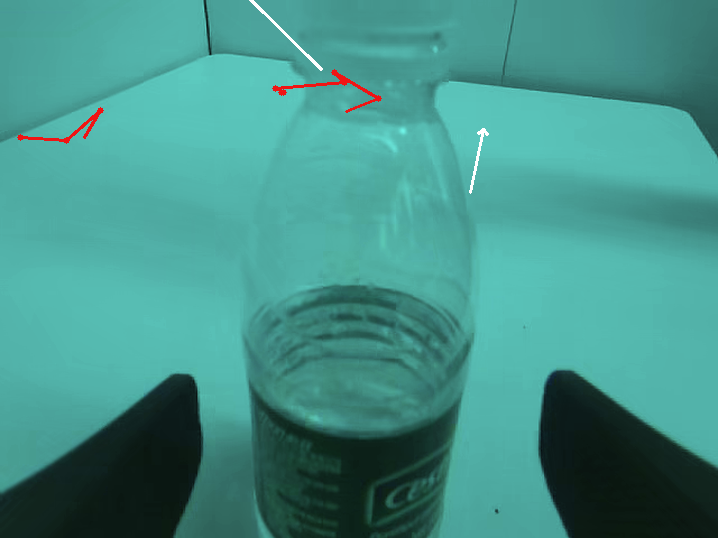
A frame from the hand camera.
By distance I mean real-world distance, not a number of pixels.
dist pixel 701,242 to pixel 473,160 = 18.3 cm
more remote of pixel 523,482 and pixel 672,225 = pixel 672,225
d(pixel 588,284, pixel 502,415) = 12.5 cm
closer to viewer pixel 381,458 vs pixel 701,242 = pixel 381,458
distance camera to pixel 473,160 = 48.1 cm
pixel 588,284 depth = 32.9 cm
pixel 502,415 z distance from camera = 24.2 cm
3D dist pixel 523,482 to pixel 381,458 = 11.0 cm
